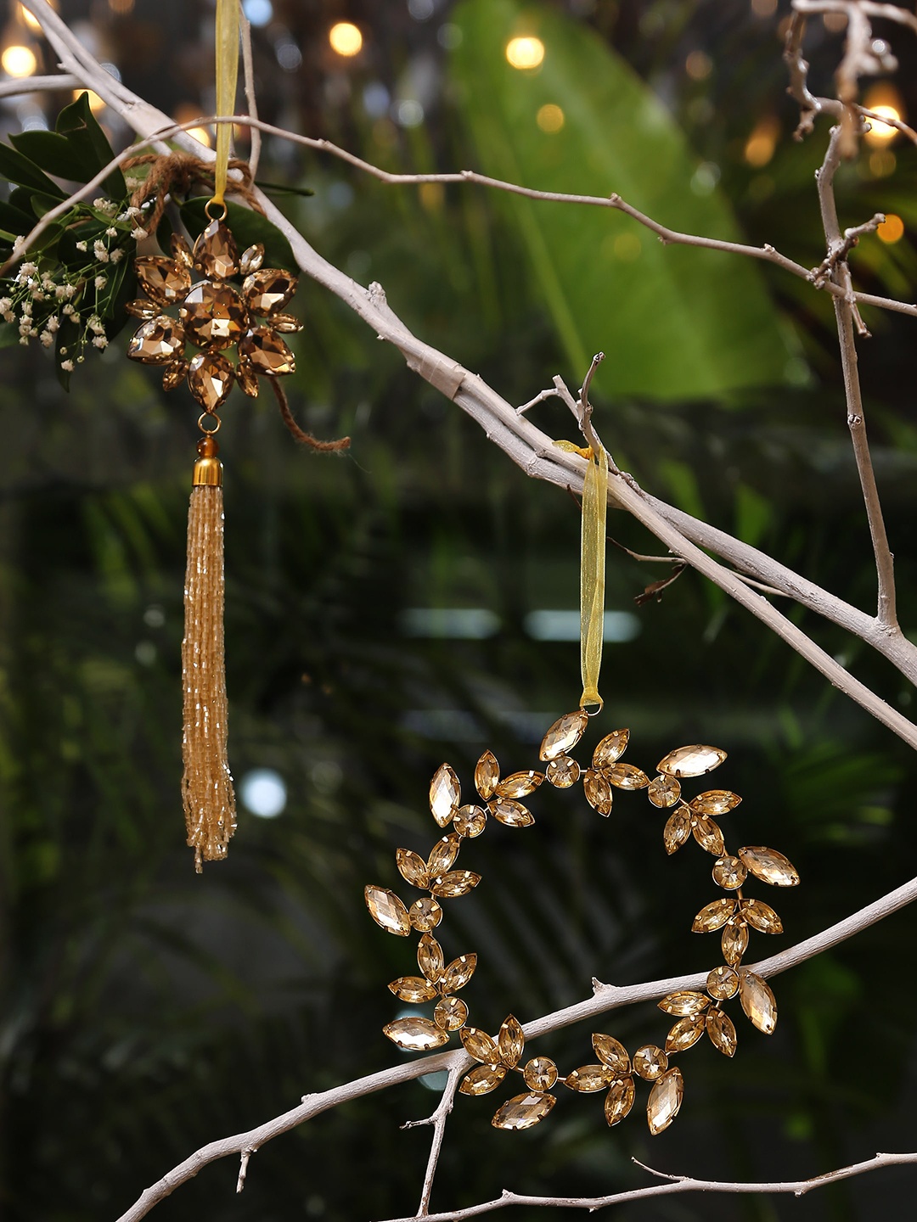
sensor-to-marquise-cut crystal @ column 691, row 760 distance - 0.306 meters.
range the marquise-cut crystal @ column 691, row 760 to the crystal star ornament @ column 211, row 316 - 0.164 meters.
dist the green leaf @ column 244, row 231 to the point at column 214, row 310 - 0.026 meters.
